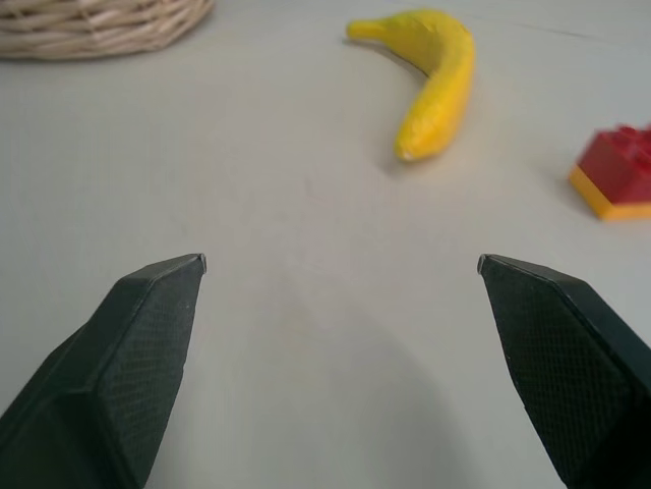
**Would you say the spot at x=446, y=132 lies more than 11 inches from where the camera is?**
No.

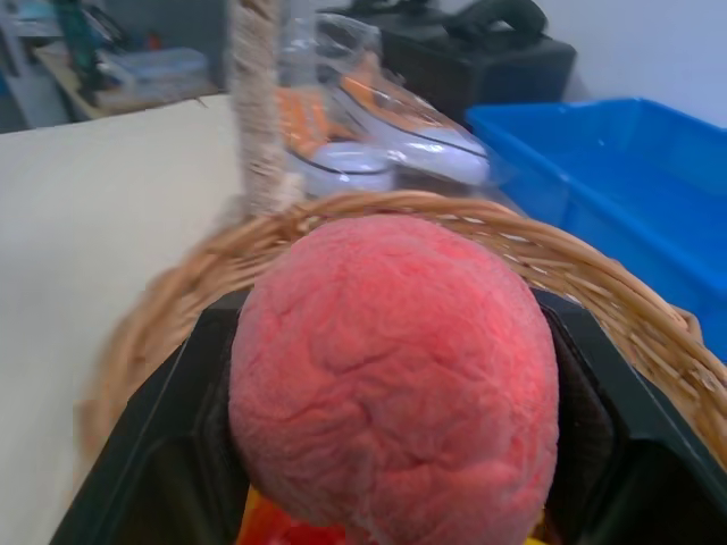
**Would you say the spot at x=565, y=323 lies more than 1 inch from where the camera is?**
Yes.

